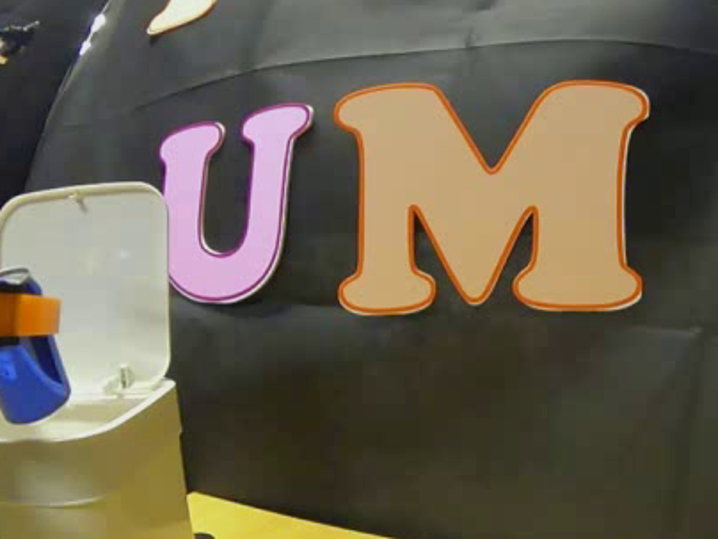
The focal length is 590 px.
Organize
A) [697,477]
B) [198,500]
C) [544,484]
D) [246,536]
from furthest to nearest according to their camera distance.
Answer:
[198,500] > [246,536] > [544,484] > [697,477]

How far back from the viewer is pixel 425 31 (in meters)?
0.733

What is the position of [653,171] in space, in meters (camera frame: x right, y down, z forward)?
(0.307, -0.138, 0.585)

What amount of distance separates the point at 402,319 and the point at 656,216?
32.1 centimetres

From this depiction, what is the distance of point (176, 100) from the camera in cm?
92.9

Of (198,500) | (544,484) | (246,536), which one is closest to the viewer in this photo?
(544,484)

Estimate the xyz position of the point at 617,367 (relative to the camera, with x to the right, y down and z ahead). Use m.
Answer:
(0.280, 0.114, 0.582)

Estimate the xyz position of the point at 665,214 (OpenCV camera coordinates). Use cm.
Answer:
(32.0, -8.3, 57.5)

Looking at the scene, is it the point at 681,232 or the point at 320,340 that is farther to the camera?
the point at 320,340

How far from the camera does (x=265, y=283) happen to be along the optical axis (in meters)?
0.795

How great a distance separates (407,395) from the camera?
2.268 ft

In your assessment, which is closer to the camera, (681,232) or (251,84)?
(681,232)

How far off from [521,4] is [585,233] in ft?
1.211

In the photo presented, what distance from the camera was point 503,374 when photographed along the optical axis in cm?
63.9

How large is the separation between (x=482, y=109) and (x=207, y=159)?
41.6 cm

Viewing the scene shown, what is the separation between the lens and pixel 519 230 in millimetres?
641

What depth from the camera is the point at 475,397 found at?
0.652m

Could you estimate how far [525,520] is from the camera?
2.012ft

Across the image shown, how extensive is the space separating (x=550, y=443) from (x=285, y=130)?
0.581 m

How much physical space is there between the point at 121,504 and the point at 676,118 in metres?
0.657

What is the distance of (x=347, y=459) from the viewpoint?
0.727 meters

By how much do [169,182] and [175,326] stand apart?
25.3 cm

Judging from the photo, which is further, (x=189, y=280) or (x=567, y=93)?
(x=189, y=280)
